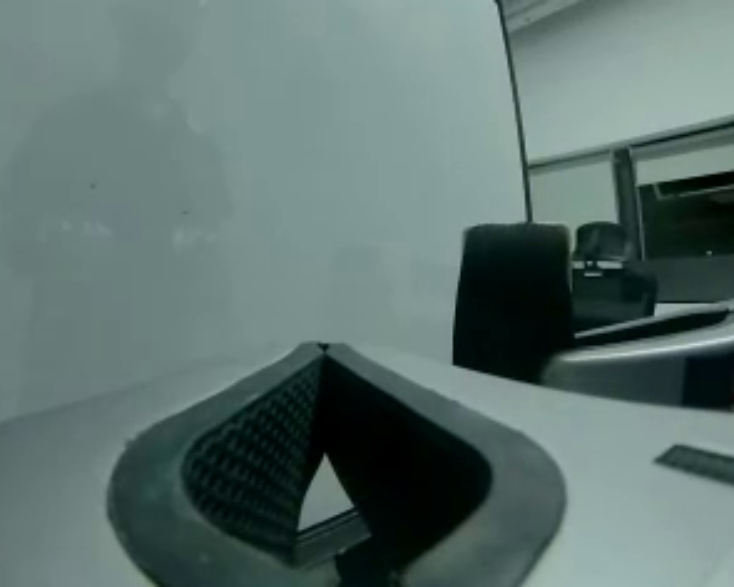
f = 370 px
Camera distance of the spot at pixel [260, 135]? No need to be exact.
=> Around 0.3 m
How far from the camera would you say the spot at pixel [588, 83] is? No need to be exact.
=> Around 2.7 m
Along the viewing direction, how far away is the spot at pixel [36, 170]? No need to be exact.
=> Around 0.2 m
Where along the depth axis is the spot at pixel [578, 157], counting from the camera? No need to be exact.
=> Around 2.9 m
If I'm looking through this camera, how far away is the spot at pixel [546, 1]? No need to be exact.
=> Around 2.4 m
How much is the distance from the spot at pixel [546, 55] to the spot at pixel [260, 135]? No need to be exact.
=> Around 3.7 m
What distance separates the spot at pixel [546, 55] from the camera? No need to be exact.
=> Around 2.8 m
